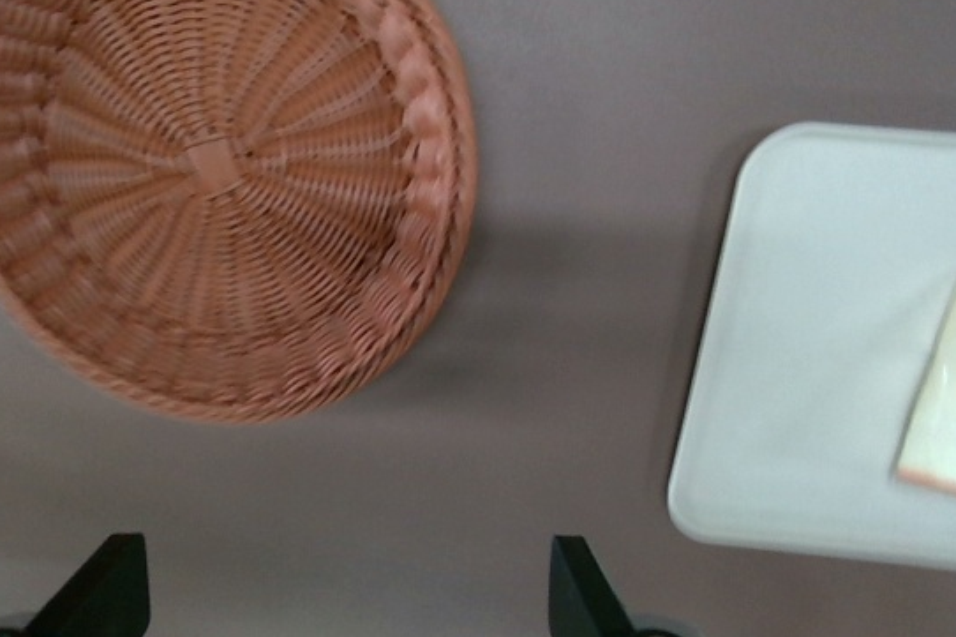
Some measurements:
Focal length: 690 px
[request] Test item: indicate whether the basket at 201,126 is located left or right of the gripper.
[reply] Left, no doubt.
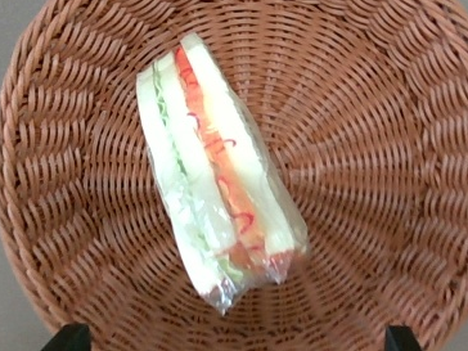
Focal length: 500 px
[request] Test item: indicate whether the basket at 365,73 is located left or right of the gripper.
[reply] Right, no doubt.
